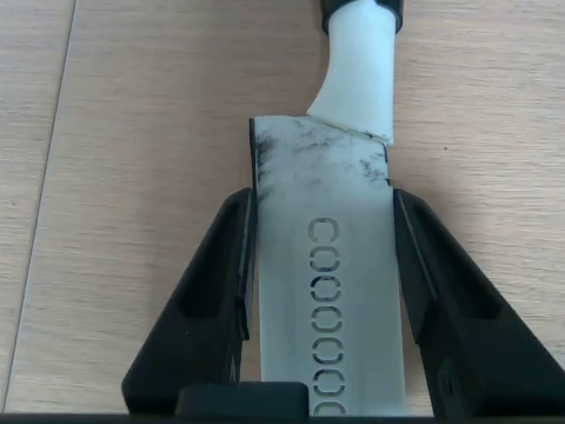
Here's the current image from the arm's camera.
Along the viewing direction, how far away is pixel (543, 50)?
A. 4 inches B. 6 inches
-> B
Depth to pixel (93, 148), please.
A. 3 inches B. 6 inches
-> B
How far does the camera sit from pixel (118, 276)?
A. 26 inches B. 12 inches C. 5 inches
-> C
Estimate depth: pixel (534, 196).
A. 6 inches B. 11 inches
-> A
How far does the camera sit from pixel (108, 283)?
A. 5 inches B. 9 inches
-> A
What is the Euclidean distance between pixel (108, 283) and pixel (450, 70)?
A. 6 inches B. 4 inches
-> A
